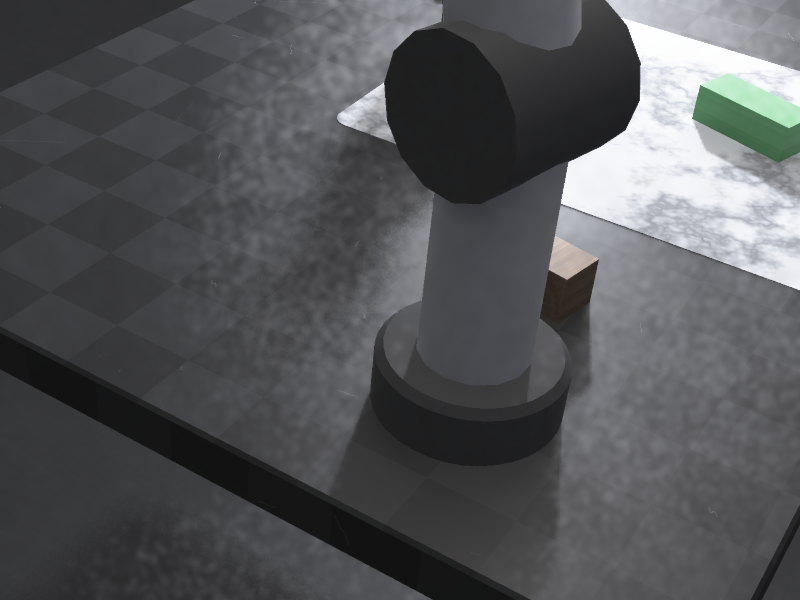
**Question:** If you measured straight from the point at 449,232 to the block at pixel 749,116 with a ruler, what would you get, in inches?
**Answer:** about 15.1 in

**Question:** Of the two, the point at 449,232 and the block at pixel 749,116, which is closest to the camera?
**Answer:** the point at 449,232

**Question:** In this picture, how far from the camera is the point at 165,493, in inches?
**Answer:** about 58.4 in

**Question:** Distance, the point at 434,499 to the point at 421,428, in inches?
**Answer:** about 1.3 in

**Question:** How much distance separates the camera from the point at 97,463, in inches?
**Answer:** about 59.6 in

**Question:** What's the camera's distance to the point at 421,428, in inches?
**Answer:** about 22.7 in

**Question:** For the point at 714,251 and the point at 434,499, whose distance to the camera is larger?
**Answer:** the point at 714,251

